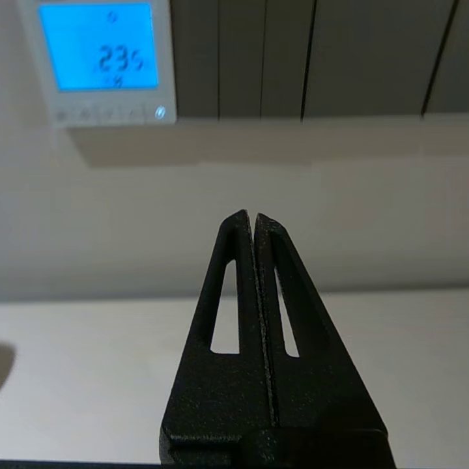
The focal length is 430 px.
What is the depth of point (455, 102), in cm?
29.1
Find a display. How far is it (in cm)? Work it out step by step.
Location: (96, 33)
Opposite edges: (47, 48), (153, 44)
Size in pixels = √((153 - 47)² + (48 - 44)²) = 106 px
Real size ≈ 6.6 cm
Depth = focal length × real size / size in pixels = 430 × 6.6 / 106 = 26.8 cm
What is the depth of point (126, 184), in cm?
34.8
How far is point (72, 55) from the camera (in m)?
0.26
